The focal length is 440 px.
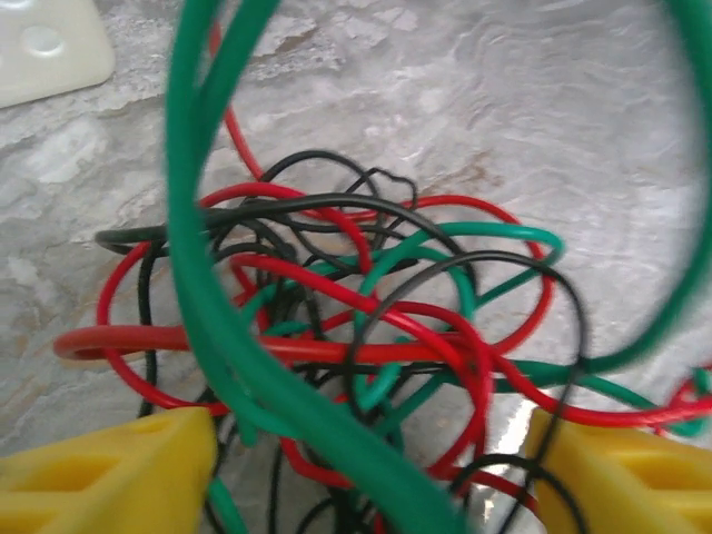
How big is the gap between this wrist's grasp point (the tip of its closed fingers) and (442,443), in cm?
3.6

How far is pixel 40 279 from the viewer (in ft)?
0.38

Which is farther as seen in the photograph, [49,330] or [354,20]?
[354,20]

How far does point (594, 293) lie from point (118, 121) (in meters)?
0.16

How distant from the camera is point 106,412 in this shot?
0.352ft

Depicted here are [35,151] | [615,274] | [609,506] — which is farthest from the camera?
[615,274]

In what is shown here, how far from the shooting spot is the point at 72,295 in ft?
0.38

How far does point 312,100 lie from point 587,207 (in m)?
0.10

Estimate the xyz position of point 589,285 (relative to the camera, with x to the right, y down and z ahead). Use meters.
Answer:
(0.075, 0.006, 0.143)

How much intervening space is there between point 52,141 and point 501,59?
0.16 meters

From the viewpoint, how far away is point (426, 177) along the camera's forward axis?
0.15 m

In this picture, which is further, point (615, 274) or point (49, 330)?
point (615, 274)

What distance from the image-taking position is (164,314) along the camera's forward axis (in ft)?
0.38

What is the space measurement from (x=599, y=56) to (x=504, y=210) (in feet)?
0.31

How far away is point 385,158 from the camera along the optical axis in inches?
5.71

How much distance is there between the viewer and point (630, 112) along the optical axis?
17.2 centimetres

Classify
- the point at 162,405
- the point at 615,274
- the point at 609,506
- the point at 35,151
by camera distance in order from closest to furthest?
the point at 609,506 < the point at 162,405 < the point at 35,151 < the point at 615,274

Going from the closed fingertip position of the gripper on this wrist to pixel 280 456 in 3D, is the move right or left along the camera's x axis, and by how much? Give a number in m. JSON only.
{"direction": "left", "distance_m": 0.022}

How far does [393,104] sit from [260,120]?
4.6cm

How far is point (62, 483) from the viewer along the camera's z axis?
0.229ft

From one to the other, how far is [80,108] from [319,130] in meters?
0.07

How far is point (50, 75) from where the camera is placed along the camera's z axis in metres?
0.12

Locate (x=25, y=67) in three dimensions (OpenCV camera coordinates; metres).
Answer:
(-0.090, -0.053, 0.115)

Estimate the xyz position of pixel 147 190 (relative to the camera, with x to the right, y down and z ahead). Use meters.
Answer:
(-0.063, -0.022, 0.127)

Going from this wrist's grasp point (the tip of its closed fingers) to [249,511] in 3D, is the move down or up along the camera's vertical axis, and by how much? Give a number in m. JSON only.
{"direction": "down", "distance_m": 0.025}

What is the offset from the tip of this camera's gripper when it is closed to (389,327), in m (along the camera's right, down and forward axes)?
(0.007, -0.018, 0.033)
